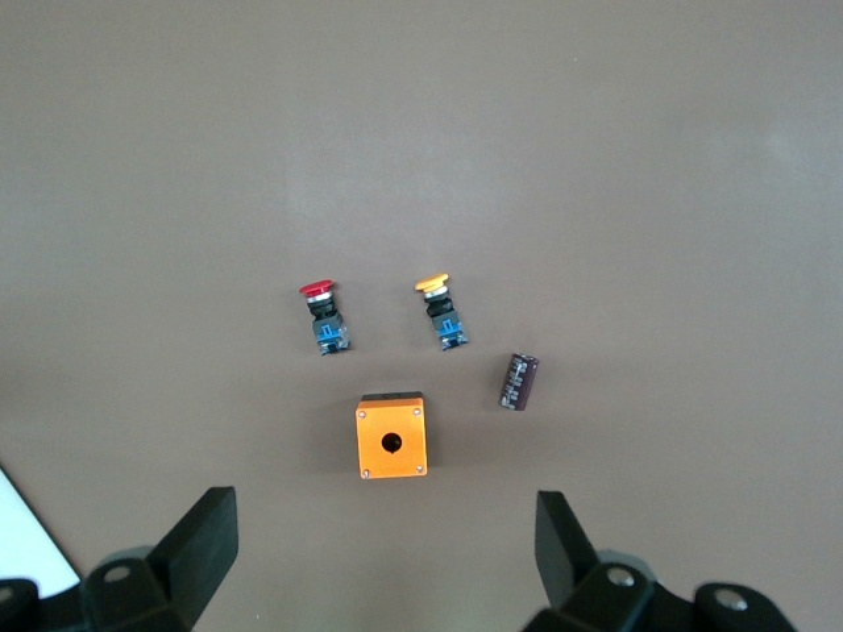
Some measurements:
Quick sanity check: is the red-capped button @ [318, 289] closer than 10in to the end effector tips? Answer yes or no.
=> No.
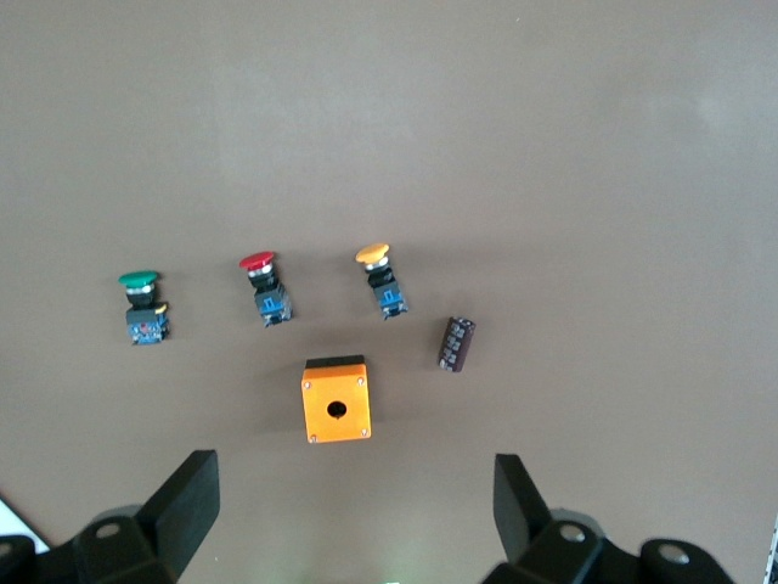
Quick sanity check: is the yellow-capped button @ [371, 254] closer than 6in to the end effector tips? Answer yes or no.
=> No.
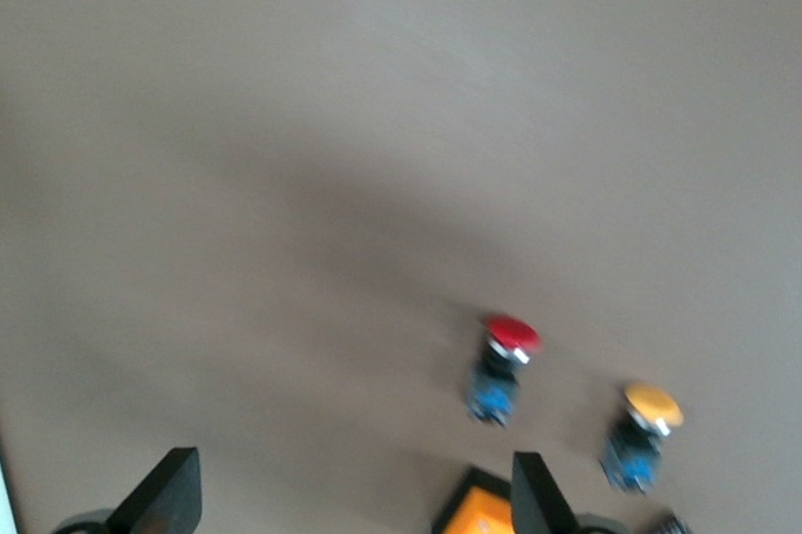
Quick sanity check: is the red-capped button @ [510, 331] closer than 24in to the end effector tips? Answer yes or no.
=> Yes.
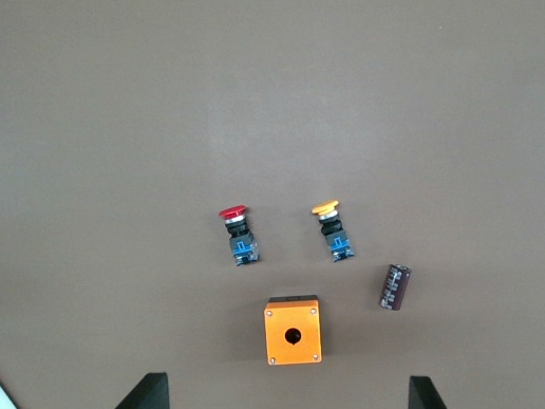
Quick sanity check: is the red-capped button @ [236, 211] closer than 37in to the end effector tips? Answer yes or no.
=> Yes.
